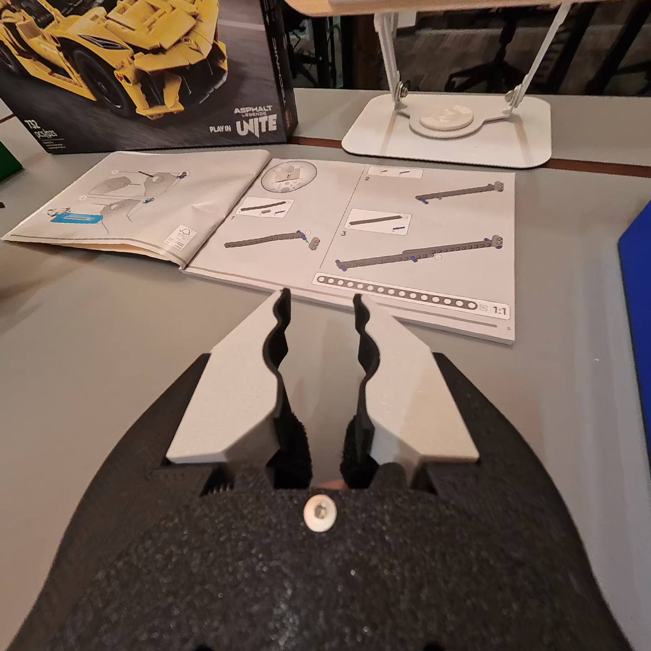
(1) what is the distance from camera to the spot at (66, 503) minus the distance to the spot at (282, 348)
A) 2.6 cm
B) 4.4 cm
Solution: B
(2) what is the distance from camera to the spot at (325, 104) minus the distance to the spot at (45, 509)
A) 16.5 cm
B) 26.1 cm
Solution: B
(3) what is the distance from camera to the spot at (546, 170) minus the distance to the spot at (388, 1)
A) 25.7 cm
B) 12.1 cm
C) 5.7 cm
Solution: C
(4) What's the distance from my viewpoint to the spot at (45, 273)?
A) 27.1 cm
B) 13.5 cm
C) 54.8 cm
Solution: A
